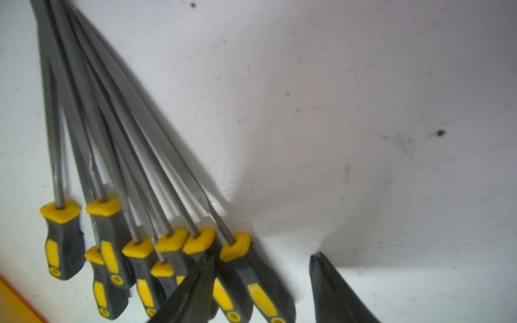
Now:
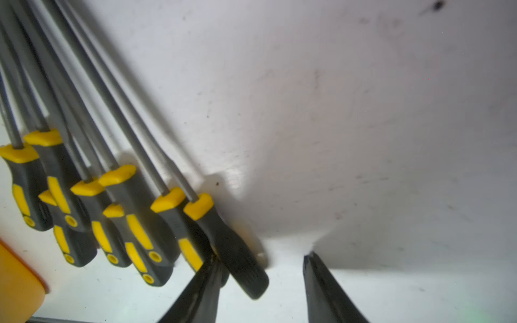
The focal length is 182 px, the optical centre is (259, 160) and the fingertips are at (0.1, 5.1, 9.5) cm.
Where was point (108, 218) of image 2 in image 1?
[155, 277]
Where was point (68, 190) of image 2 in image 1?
[119, 252]
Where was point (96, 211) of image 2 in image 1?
[143, 270]
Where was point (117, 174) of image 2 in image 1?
[174, 241]
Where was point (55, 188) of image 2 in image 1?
[107, 251]
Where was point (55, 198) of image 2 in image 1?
[104, 259]
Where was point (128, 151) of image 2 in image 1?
[181, 217]
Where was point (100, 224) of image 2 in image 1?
[145, 282]
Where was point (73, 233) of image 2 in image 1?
[112, 288]
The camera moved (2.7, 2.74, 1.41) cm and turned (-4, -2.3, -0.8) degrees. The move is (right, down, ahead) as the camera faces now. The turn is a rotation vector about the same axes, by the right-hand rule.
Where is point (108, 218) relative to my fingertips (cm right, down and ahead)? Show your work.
In image 1: (155, 277)
Lens distortion: small
With the camera's turn undone = (155, 277) rotated by (4, 2.3, 0.8) degrees = (167, 256)
Shift in x = 167 − 108 = 59 px
Pixels from centre = 167 − 259 = -92 px
Depth = (focal length × move right − pixels from centre × move ahead) / shift = (182 × 2.7 − (-92) × 1.41) / 59 = (491.4 − (-129.72)) / 59 = 621.12 / 59 = 10.5 cm
Right of the camera ≈ -8.8 cm
Down from the camera ≈ 3.2 cm
From the fingertips = (right, down, depth) − fingertips = (-8.8, 3.2, 10.5) − (0.1, 5.1, 9.5) = (-8.9, -1.9, 1.0) cm
Is that point where the fingertips would close? no
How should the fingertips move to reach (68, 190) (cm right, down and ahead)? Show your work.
In image 1: (119, 252)
Lens distortion: small
With the camera's turn undone = (119, 252) rotated by (4, 2.3, 0.8) degrees = (133, 232)
Shift in x = 133 − 68 = 65 px
Pixels from centre = 133 − 259 = -126 px
Depth = (focal length × move right − pixels from centre × move ahead) / shift = (182 × 2.7 − (-126) × 1.41) / 65 = (491.4 − (-177.66)) / 65 = 669.06 / 65 = 10.3 cm
Right of the camera = (x − centre x) × depth / focal length = (68 − 259) × 10.3 / 182 = -10.8 cm
Down from the camera = (y − centre y) × depth / focal length = (190 − 160) × 10.3 / 182 = 1.7 cm
From the fingertips = (right, down, depth) − fingertips = (-10.8, 1.7, 10.3) − (0.1, 5.1, 9.5) = (-10.9, -3.4, 0.8) cm
Is that point where the fingertips would close? no
